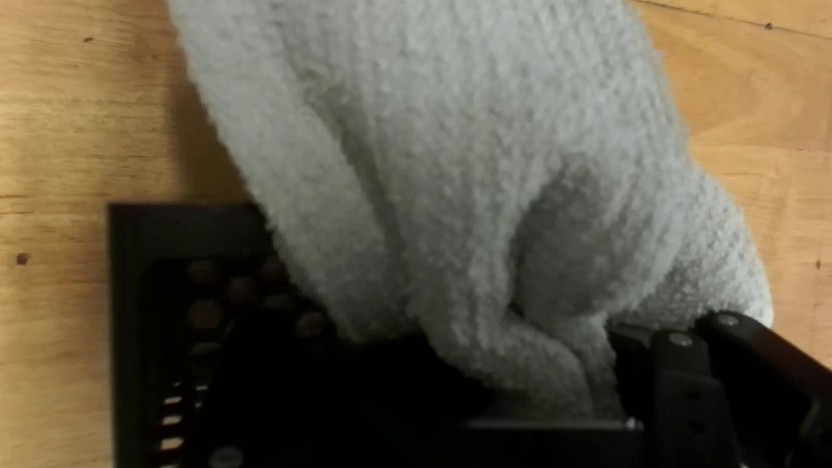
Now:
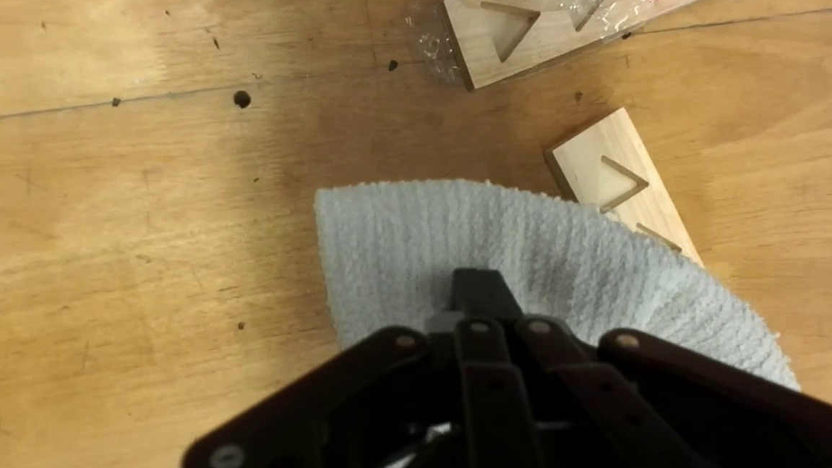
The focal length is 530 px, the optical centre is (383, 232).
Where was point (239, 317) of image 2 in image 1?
[20, 245]
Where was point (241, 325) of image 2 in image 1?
[21, 257]
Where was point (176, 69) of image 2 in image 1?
out of view
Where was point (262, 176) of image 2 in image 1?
[98, 37]
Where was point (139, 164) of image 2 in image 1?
out of view
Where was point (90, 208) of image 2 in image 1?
out of view
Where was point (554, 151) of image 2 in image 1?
hidden
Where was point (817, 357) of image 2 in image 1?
hidden
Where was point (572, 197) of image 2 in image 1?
hidden
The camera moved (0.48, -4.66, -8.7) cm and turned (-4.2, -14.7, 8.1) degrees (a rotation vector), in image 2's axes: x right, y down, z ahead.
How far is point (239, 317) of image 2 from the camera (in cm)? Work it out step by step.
In image 1: (20, 245)
Lens distortion: small
Corrected for the turn = (20, 245) rotated by (4.2, 14.7, -8.1) degrees = (195, 243)
Disparity in y = 243 - 317 = -74 px
Pixels from centre = 243 - 232 = 11 px
Depth = (focal length * move down - pixels from centre * move ahead) / disparity = (530 * (-4.66) - 11 * (-8.7)) / (-74) = (-2469.8 - (-95.7)) / (-74) = -2374.1 / (-74) = 32.1 cm
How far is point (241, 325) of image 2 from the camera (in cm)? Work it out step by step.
In image 1: (21, 257)
Lens distortion: small
Corrected for the turn = (21, 257) rotated by (4.2, 14.7, -8.1) degrees = (198, 253)
Disparity in y = 253 - 325 = -72 px
Pixels from centre = 253 - 232 = 21 px
Depth = (focal length * move down - pixels from centre * move ahead) / disparity = (530 * (-4.66) - 21 * (-8.7)) / (-72) = (-2469.8 - (-182.7)) / (-72) = -2287.1 / (-72) = 31.8 cm
